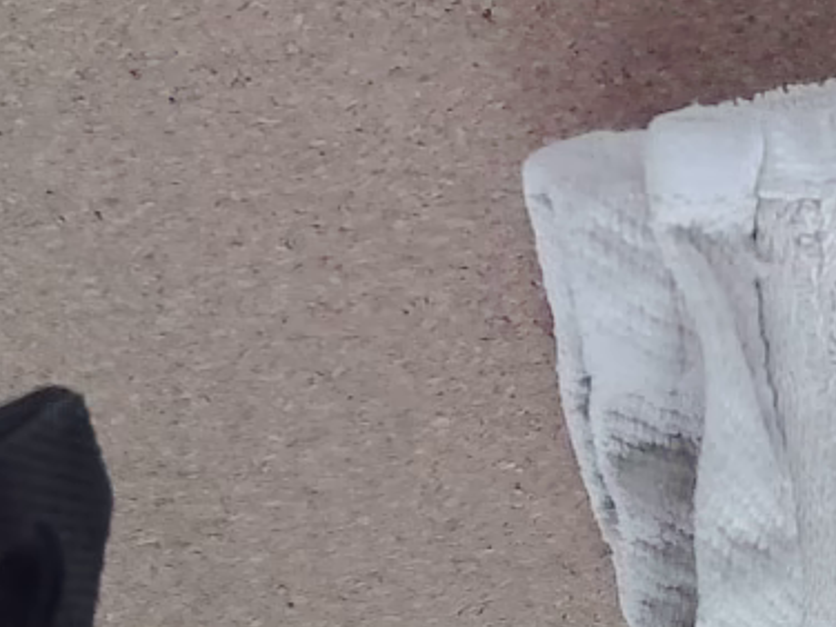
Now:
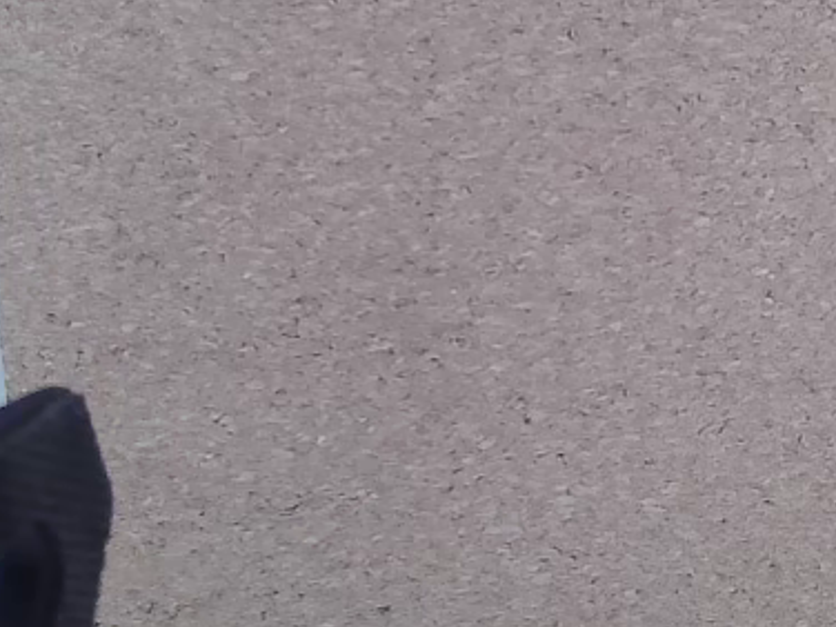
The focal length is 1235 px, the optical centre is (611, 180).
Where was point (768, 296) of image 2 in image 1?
[517, 488]
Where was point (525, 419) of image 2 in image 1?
[289, 603]
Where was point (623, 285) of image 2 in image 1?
[366, 484]
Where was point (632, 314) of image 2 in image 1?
[378, 510]
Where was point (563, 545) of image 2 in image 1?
out of view
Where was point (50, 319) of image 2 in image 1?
out of view
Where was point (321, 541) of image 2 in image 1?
out of view
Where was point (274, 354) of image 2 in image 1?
hidden
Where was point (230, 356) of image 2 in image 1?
hidden
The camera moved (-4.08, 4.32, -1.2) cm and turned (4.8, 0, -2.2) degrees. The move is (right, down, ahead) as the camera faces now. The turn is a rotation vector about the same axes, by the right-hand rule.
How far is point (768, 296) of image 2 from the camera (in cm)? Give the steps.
Match in image 1: (517, 488)
Lens distortion: too large to triangulate
Depth: about 18.9 cm
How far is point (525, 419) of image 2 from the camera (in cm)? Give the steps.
Match in image 1: (289, 603)
Lens distortion: too large to triangulate
Depth: about 18.5 cm
